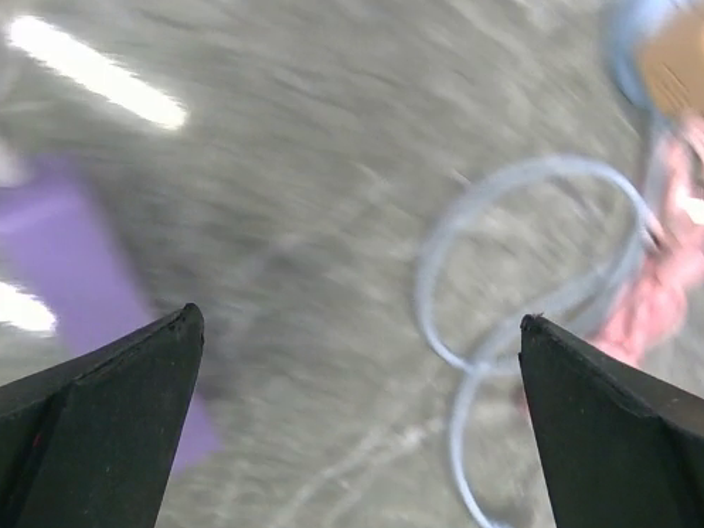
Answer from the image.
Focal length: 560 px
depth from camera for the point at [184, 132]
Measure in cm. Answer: ~28.9 cm
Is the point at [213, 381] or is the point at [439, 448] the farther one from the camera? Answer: the point at [439, 448]
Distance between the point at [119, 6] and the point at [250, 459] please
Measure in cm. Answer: ~25.8 cm
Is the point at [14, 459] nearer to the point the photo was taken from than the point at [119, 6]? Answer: yes
